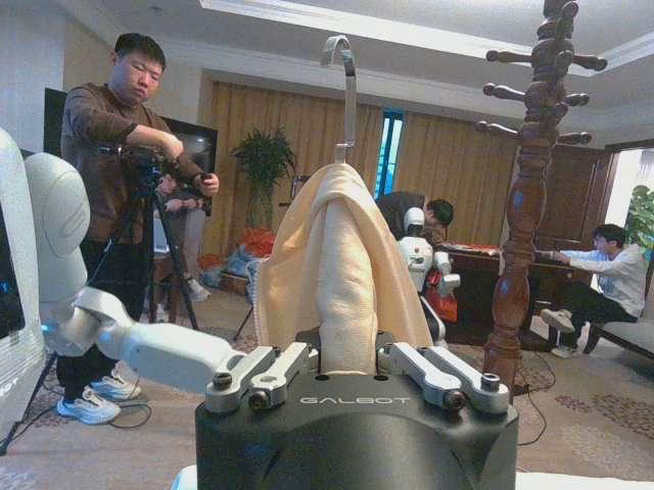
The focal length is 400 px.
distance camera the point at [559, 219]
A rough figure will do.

469 cm.

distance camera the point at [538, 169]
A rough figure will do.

93 cm.

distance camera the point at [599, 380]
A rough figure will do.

306 cm.

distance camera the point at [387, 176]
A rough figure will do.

516 cm.

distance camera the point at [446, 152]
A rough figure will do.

520 cm.

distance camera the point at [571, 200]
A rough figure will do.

464 cm.

